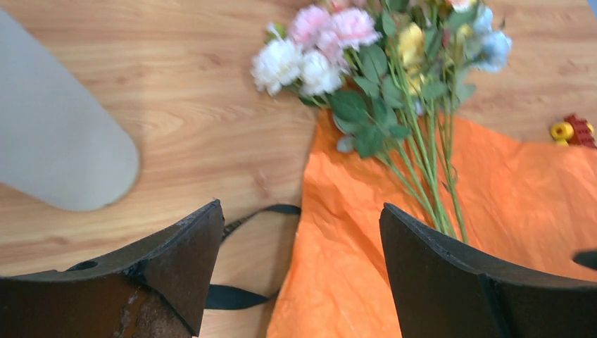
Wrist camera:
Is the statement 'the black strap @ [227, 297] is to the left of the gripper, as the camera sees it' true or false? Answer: True
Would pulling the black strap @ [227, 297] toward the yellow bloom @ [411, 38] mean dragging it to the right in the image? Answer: Yes
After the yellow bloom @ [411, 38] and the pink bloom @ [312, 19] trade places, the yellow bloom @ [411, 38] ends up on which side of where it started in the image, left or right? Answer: Left
